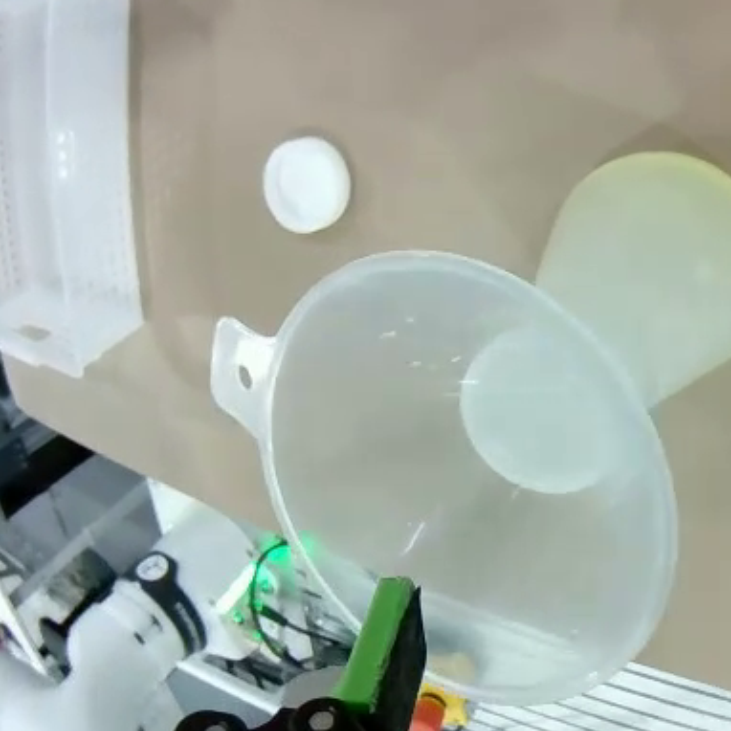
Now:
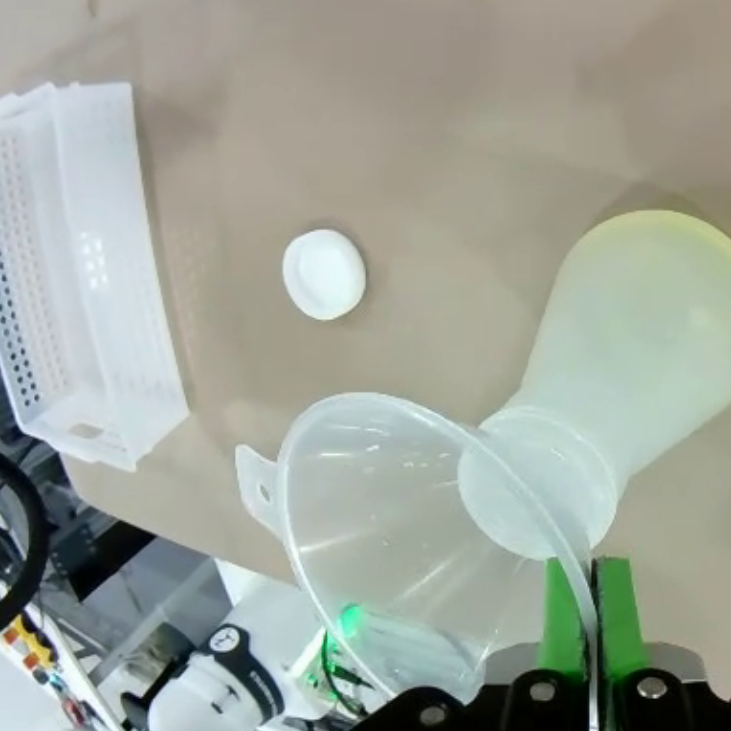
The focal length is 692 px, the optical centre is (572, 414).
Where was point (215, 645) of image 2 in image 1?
[142, 573]
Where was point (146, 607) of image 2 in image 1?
[72, 530]
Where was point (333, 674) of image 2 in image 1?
[260, 613]
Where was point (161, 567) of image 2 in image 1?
[90, 490]
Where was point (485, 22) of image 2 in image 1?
out of view
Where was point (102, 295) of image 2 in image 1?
[69, 187]
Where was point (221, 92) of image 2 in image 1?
out of view
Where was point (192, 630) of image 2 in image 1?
[116, 558]
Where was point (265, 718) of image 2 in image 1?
[186, 653]
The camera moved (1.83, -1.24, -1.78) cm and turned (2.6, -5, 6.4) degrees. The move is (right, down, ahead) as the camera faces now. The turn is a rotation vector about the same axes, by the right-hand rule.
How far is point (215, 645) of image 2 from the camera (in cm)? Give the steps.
Match in image 1: (142, 573)
Lens distortion: too large to triangulate
Depth ≈ 67.9 cm
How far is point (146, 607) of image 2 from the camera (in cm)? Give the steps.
Match in image 1: (72, 530)
Lens distortion: too large to triangulate
Depth ≈ 270.2 cm
